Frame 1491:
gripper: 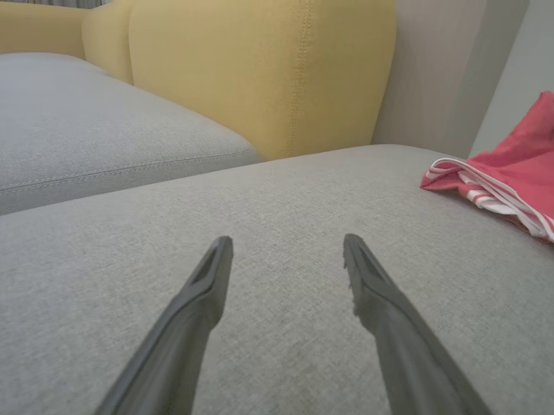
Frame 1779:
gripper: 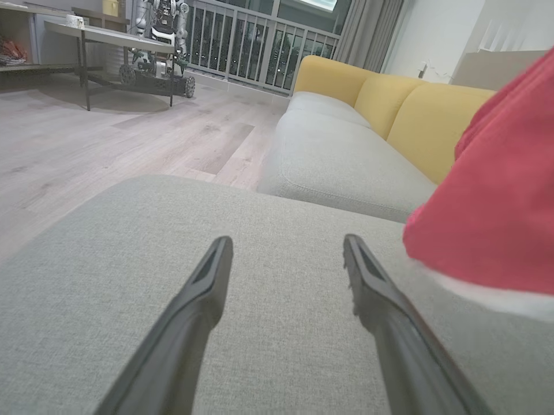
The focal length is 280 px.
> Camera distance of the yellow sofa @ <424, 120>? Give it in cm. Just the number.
119.6
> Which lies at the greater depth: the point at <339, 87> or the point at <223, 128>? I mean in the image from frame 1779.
point at <339, 87>
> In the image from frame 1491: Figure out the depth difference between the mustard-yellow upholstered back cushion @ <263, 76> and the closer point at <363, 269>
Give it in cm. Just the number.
47.9
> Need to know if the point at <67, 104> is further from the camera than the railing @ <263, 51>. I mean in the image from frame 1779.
No.
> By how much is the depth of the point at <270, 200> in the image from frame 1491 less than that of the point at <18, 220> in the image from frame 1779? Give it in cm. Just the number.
57.7
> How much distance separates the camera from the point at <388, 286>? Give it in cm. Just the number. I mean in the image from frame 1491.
7.8
